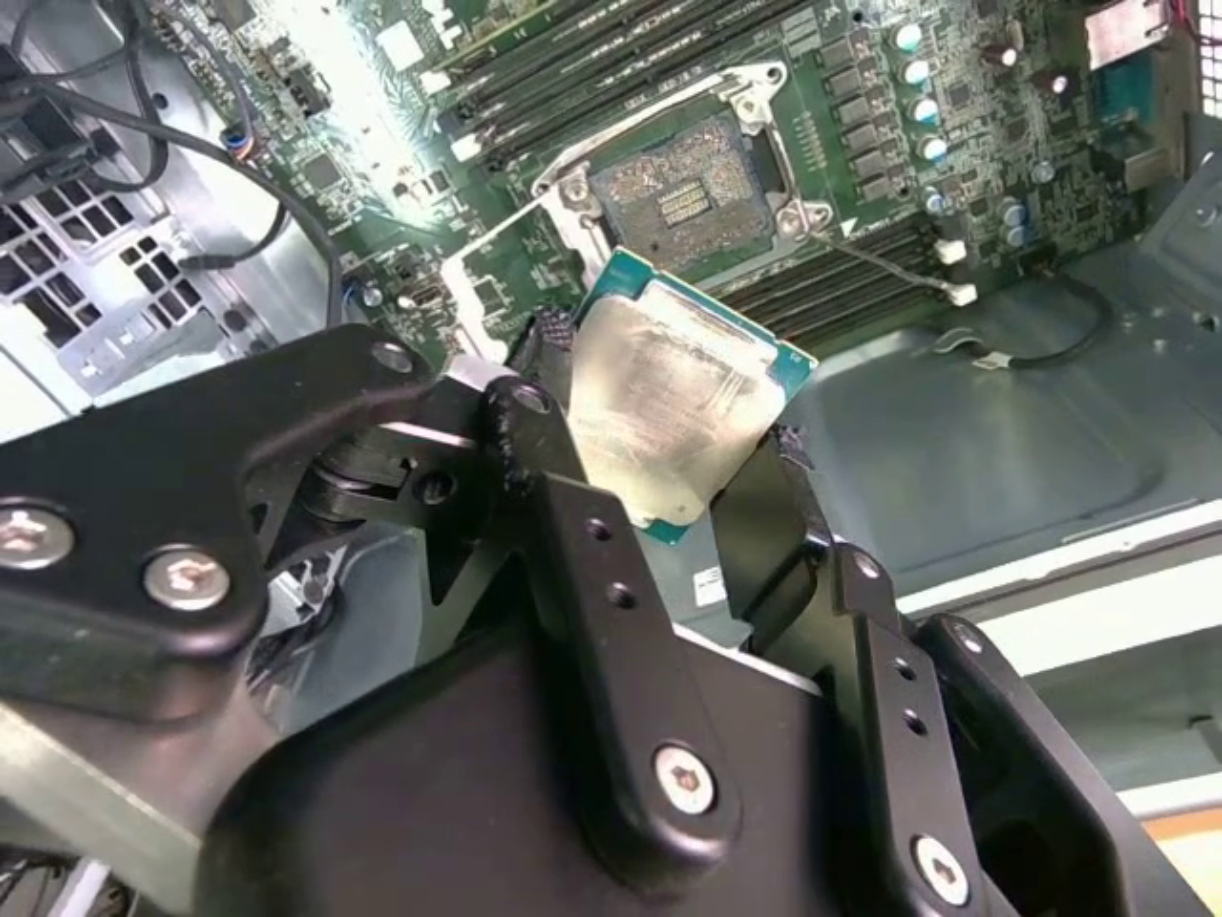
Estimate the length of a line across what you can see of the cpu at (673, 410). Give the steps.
True size ≈ 4.0 cm
Edges: (573, 350), (746, 454)
Size in the image = √((746 - 573)² + (454 - 350)²) = 202 px
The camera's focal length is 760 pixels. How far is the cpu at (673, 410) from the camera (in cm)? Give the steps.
Depth = focal length × true size / size in the image = 760 × 4.0 / 202 = 15.0 cm
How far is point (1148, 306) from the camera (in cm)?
25.9
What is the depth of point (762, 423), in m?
0.15
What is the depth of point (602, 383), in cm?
14.2
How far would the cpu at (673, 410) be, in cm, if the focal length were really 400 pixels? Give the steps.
Depth = focal length × true size / size in the image = 400 × 4.0 / 202 = 7.9 cm
